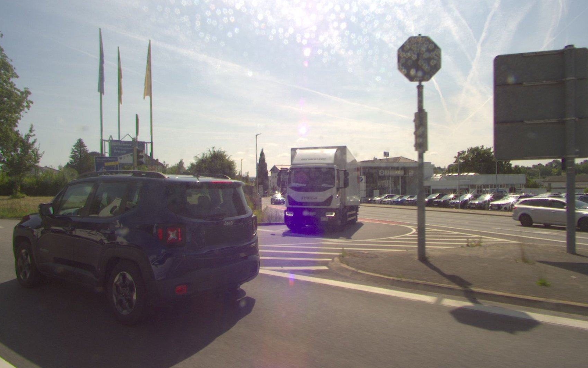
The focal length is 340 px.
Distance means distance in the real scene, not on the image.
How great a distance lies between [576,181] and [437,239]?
484 centimetres

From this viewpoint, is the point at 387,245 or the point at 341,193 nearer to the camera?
the point at 387,245

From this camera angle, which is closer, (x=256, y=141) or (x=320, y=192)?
(x=320, y=192)

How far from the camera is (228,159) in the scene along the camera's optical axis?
4003 centimetres

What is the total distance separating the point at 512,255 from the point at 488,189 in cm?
7586

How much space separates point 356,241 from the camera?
1135 cm

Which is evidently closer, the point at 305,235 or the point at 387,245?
the point at 387,245

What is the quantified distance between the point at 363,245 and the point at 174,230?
7.80m

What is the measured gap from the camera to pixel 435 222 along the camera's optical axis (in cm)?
2083

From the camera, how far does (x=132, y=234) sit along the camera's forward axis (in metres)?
3.63

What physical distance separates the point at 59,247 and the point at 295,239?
766cm

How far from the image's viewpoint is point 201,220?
3360 mm

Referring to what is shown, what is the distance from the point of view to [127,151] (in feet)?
79.2

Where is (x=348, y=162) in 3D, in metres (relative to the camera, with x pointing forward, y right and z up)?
(15.24, 2.43, 0.91)

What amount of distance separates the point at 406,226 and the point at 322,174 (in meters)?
6.14

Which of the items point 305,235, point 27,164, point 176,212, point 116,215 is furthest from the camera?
point 27,164

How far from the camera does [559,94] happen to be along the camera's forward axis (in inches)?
356

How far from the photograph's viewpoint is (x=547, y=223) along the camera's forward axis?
1714 centimetres

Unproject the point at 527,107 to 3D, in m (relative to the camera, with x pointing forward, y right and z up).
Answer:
(9.22, 6.30, 1.99)

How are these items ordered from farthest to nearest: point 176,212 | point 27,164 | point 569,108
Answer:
point 27,164, point 569,108, point 176,212

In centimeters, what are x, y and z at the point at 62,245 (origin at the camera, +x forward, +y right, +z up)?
(443, -301, -77)

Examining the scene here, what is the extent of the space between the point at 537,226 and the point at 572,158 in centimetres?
1173

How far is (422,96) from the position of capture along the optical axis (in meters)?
7.03
